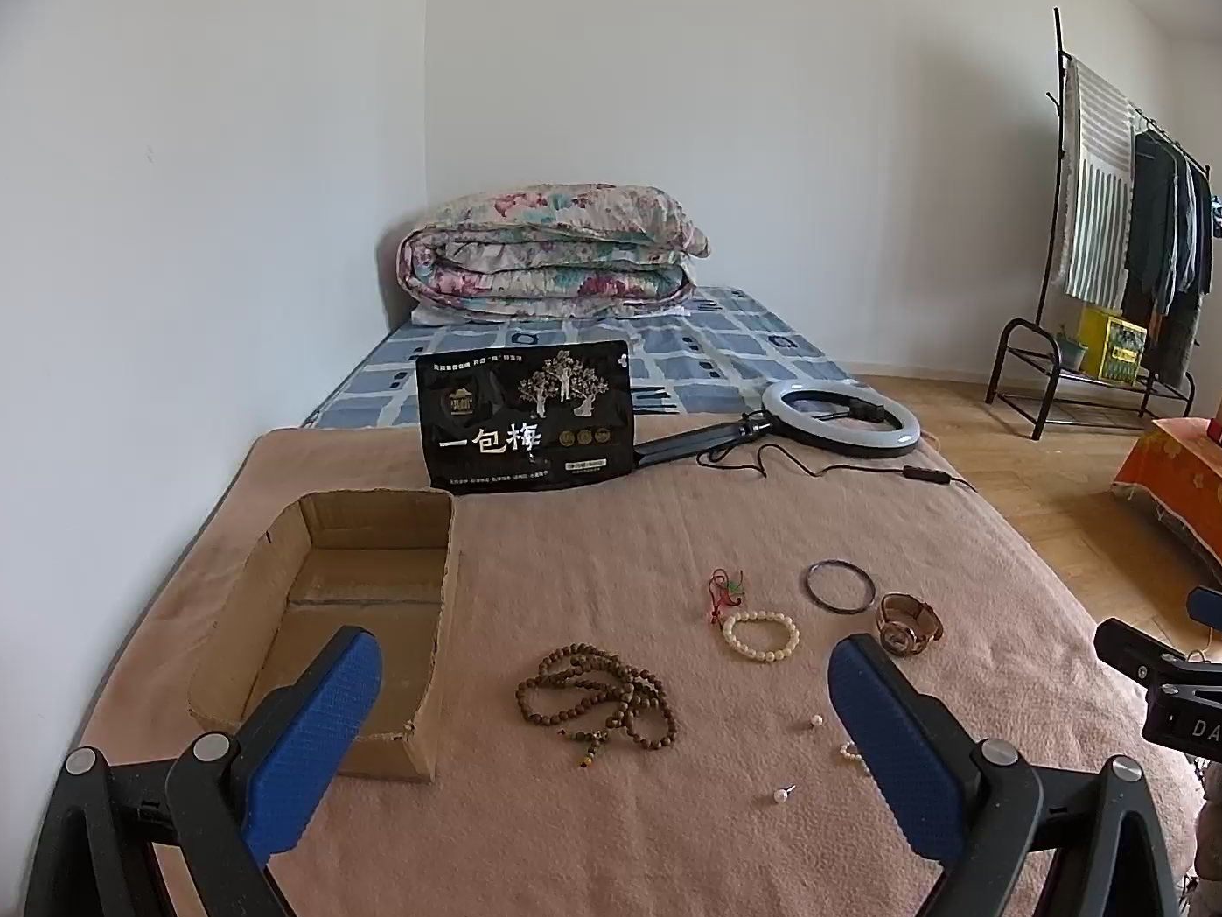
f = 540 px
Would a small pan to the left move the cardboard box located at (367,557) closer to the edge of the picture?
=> no
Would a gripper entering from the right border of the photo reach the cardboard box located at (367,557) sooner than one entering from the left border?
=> no
